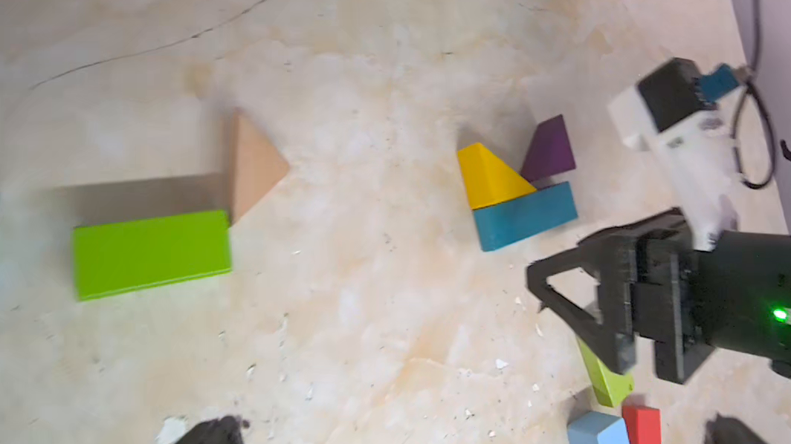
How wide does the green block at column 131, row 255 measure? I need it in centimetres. 2.7
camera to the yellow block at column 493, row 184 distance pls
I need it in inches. 13.3
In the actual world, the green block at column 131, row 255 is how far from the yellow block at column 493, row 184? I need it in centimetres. 20.7
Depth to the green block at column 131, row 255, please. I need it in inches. 8.5
